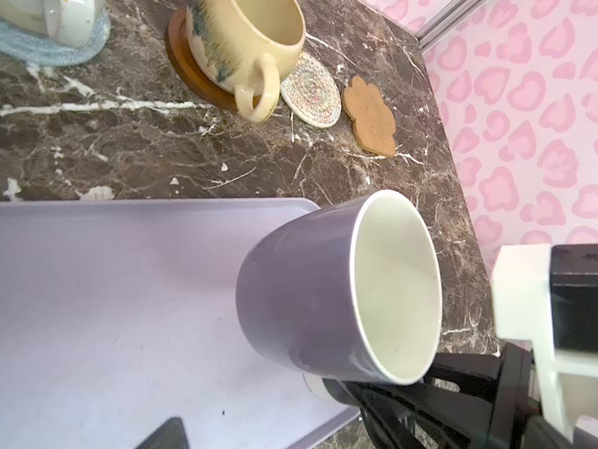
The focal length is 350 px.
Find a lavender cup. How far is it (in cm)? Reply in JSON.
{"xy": [339, 292], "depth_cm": 14.8}
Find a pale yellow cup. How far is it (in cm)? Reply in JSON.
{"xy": [226, 24], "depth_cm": 29.3}
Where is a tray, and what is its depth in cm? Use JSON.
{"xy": [78, 338], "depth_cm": 23.3}
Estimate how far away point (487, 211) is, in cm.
76.8
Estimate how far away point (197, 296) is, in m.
0.294
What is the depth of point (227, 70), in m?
0.321
